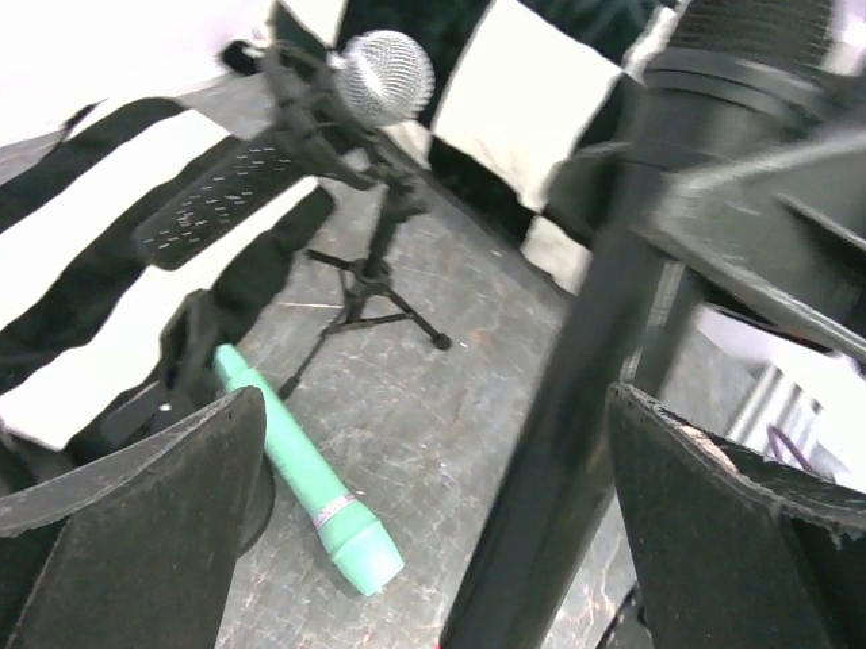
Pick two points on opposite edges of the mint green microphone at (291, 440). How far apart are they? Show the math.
Real size ≈ 22.9 cm
Endpoints: (231, 346), (384, 584)
Apparent size = √((384 − 231)² + (584 − 346)²) = 283 px
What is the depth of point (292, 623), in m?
0.418
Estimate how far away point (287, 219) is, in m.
0.581
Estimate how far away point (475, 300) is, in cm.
64.1
